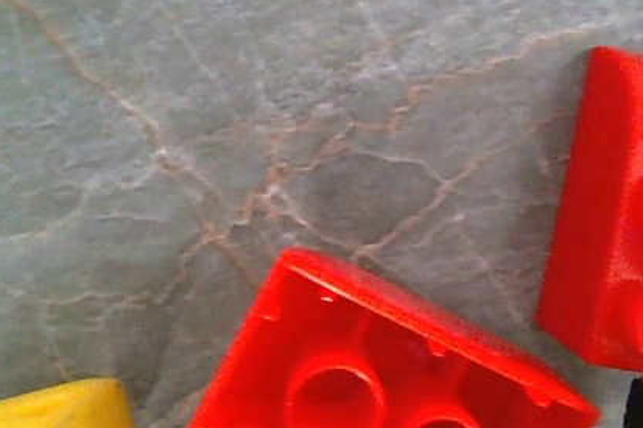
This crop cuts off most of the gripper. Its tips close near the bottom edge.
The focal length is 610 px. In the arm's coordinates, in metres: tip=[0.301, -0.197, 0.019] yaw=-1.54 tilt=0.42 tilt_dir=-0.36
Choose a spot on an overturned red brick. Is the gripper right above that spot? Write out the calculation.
Overturned red brick: pixel (379, 408)
Spot straight below the gripper: (370, 410)
Gap right in the picture ≈ -0.001 m
Gap up in the picture ≈ 0.007 m
Picture right, in the arm's axes = (cos(yaw), sin(yaw)) = (cos(-1.54), sin(-1.54)) = (0.031, -1.000)
Picture up, in the arm's axes = (-sin(yaw), cos(yaw)) = (1.000, 0.031)
Move = gap right × picture right + gap up × picture up = -0.001 × (0.031, -1.000) + 0.007 × (1.000, 0.031) = (0.007, 0.001) m
Target = tip + move = (0.301, -0.197) + (0.007, 0.001) = (0.308, -0.196) m
Length of the move = √(0.007² + 0.001²) = 0.007 m
Lined up (within 0.02 m)? 0.007 < 0.02, so yes
